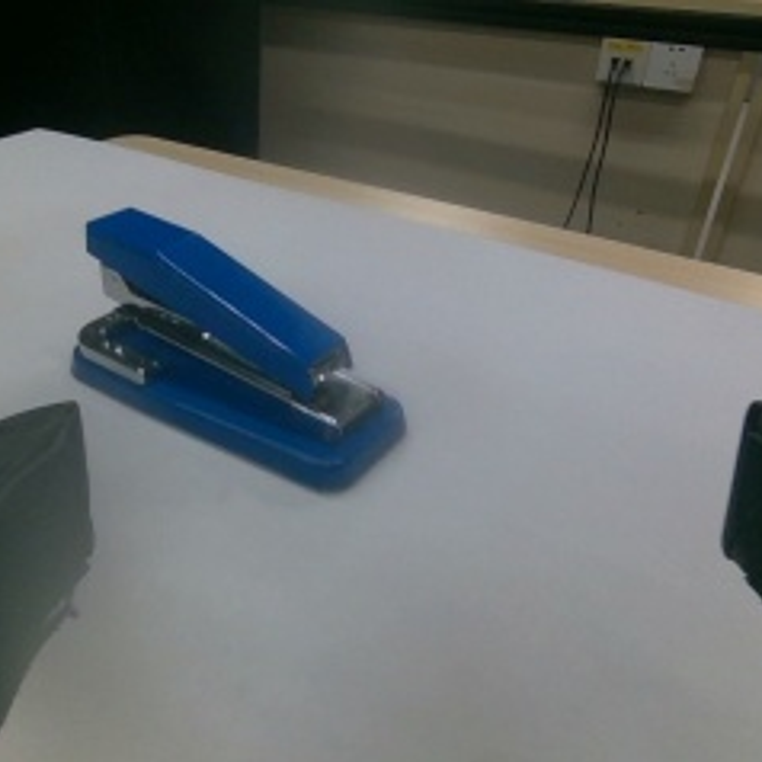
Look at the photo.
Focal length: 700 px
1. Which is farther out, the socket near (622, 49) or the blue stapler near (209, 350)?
The socket lies farther out.
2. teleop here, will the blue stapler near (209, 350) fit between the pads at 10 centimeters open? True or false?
True
